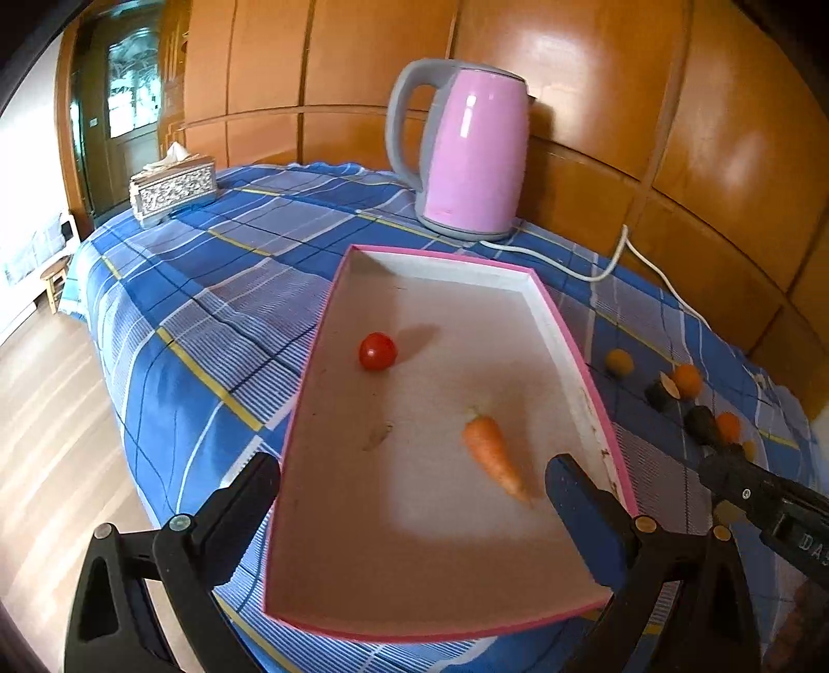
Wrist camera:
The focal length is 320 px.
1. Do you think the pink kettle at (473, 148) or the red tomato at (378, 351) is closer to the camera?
red tomato
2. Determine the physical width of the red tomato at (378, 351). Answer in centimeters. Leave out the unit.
2.4
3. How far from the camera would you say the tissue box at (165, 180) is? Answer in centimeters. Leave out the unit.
35.2
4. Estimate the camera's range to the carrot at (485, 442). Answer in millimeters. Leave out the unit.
173
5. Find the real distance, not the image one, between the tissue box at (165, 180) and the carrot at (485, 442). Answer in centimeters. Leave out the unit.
60.5
